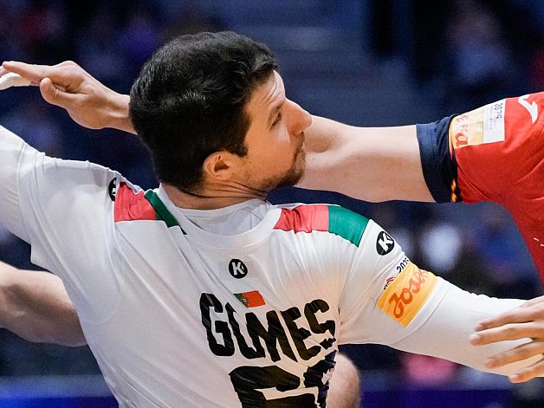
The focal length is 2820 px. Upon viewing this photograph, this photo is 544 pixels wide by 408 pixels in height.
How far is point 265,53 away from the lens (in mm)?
6773

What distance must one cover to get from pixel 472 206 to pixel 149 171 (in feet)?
13.0

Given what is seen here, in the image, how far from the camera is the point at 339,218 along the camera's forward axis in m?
6.85

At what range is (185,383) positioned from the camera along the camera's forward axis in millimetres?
6828

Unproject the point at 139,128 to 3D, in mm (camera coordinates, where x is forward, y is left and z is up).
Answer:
(6848, 321, 183)

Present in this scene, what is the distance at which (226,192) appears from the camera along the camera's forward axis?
6922 millimetres

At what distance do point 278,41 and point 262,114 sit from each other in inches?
1087

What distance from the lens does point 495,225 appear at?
90.7 feet

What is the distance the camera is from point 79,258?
22.7 ft

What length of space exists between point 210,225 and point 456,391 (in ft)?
50.7

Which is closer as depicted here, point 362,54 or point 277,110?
point 277,110

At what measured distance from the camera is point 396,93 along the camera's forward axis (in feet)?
109

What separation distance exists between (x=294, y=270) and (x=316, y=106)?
25325 millimetres

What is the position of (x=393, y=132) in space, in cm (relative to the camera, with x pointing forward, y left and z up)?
(900, -39, 23)

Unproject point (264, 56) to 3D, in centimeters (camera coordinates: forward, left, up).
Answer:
(676, 2, 35)

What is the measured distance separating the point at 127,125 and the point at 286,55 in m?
25.7

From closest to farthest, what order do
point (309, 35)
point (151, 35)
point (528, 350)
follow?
point (528, 350) → point (151, 35) → point (309, 35)

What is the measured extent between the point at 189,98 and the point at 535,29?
25.2 metres

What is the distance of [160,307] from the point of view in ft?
22.2

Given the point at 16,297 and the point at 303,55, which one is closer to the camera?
the point at 16,297

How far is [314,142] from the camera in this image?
880 centimetres

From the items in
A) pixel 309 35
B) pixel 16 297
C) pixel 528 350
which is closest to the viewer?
pixel 528 350
